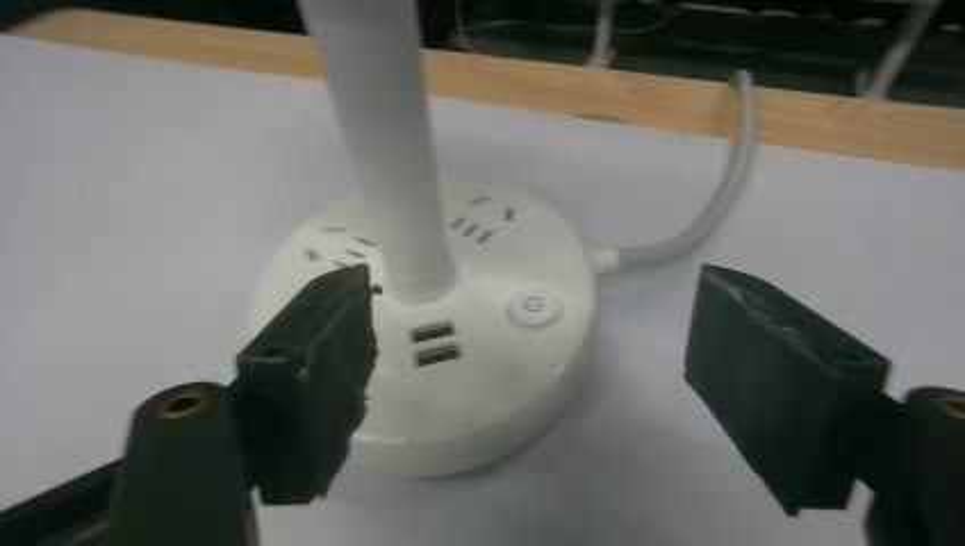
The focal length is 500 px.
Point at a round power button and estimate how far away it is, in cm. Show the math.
Pixel: (529, 308)
Opposite edges: (508, 307), (561, 307)
Size in pixels = 561 − 508 = 53 px
Real size ≈ 1.7 cm
Depth = focal length × real size / size in pixels = 500 × 1.7 / 53 = 16.0 cm
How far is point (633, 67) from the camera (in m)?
1.657
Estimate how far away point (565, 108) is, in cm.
33.0
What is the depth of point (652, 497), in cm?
14.6
